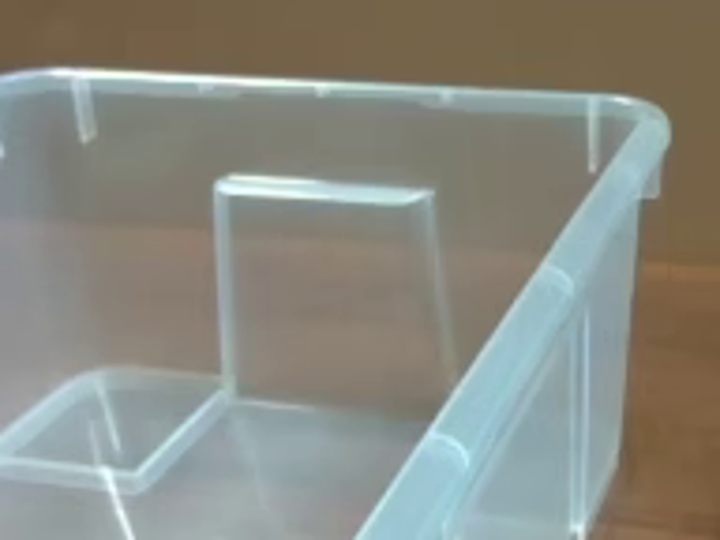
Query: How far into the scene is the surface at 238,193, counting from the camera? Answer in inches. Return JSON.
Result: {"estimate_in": 19.9}
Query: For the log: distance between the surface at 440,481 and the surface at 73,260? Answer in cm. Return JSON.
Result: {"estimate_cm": 34.7}
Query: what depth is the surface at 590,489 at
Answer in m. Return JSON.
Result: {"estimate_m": 0.426}
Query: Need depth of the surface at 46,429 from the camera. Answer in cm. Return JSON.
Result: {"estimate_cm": 53.0}
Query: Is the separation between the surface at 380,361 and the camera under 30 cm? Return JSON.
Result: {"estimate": false}
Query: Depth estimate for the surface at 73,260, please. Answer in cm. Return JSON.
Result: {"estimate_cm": 54.8}
